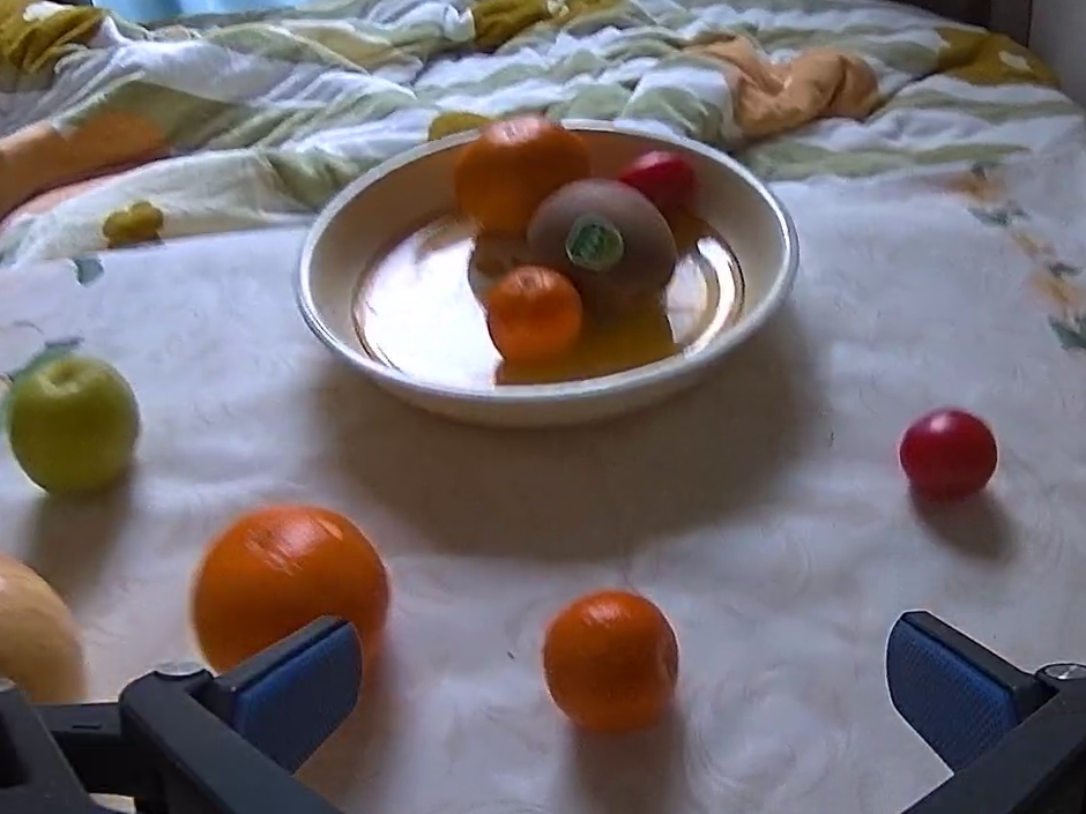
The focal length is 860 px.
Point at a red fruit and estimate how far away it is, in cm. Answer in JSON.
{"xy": [947, 452], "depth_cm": 26.8}
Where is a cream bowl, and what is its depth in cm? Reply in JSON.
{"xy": [396, 224], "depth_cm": 37.9}
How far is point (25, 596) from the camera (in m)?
0.191
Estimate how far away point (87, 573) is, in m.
0.255
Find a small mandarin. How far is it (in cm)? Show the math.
Location: (610, 659)
Opposite edges: (610, 590), (610, 734)
Size in pixels = 734 - 590 = 144 px
Physical size ≈ 3.8 cm
Depth = focal length * physical size / size in pixels = 860 * 3.8 / 144 = 22.7 cm
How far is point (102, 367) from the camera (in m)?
0.272
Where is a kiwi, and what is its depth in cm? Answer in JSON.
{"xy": [604, 241], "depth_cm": 31.3}
